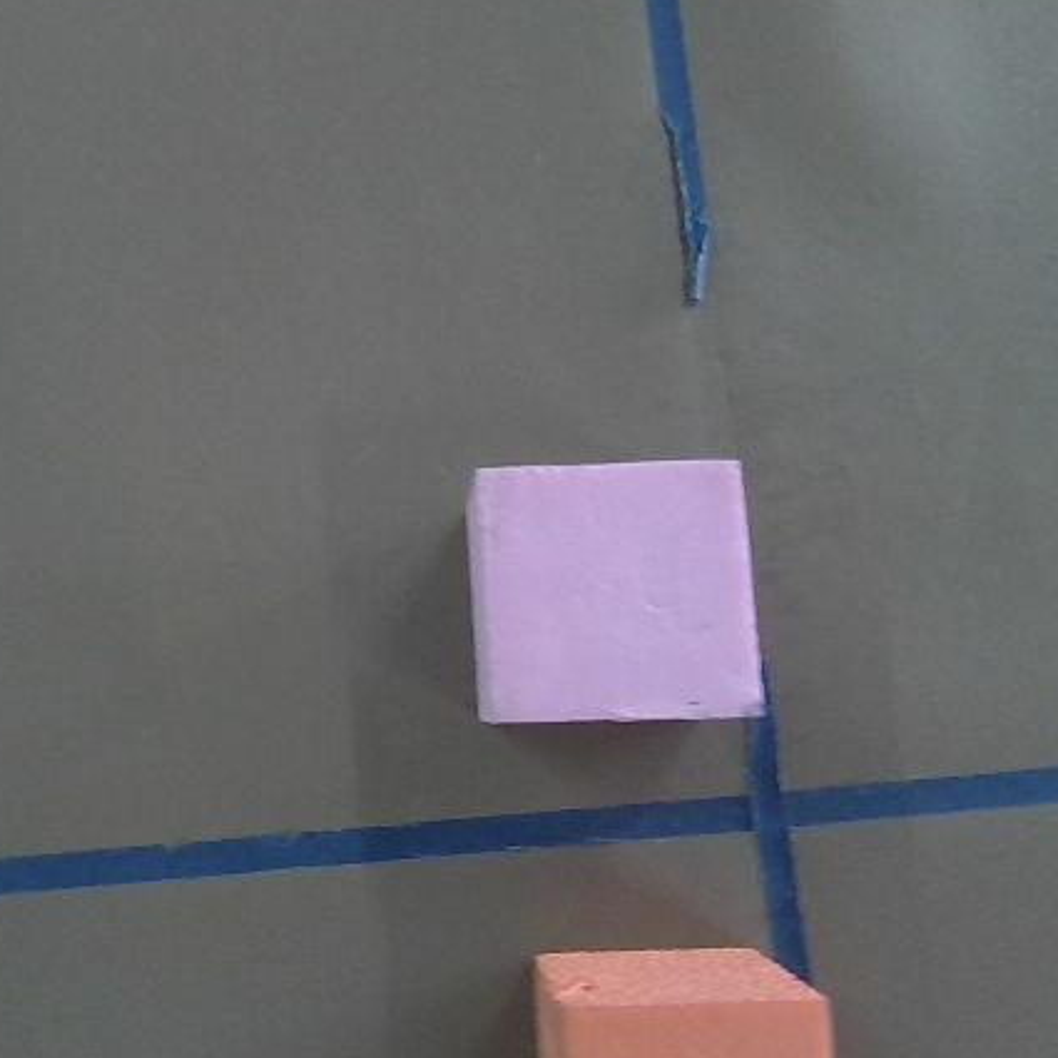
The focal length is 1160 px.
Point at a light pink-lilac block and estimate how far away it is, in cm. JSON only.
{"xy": [613, 591], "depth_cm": 26.8}
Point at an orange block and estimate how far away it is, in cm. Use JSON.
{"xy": [680, 1056], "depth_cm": 25.0}
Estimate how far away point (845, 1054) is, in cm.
31.1
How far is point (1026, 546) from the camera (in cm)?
32.7
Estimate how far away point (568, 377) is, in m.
0.34
